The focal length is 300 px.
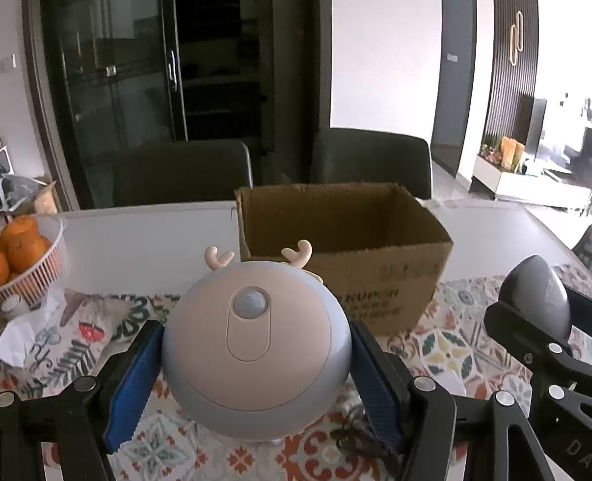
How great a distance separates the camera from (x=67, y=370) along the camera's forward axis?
24.5 centimetres

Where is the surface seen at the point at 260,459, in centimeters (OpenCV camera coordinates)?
(-2.7, 21.9, 24.4)

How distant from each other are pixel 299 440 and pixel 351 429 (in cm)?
5.7

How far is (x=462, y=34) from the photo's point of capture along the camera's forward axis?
2.296m

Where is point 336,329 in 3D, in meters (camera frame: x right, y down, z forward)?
(0.014, 0.029, 0.097)

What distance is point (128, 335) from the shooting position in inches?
13.87

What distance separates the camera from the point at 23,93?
0.973m

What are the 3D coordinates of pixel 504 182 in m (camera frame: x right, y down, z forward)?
(1.834, -0.496, 2.129)

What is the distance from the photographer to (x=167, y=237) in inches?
21.51

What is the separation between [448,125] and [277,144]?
8.360ft

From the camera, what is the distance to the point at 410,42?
3.879 ft

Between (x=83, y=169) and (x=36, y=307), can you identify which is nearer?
(x=36, y=307)

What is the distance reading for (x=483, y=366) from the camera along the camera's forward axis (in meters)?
0.336

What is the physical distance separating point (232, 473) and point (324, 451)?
96 millimetres

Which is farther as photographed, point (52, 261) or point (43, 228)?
point (43, 228)

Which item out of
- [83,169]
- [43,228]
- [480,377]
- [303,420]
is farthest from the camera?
[83,169]

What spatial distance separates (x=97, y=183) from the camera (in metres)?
1.505

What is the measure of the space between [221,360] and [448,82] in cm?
383.2

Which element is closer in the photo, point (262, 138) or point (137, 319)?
point (137, 319)

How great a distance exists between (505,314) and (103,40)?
1.753 meters

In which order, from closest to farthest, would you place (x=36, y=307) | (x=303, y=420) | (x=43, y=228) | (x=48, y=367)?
1. (x=303, y=420)
2. (x=48, y=367)
3. (x=36, y=307)
4. (x=43, y=228)

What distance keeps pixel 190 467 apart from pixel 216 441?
4.1cm

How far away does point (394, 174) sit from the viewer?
2.804 ft
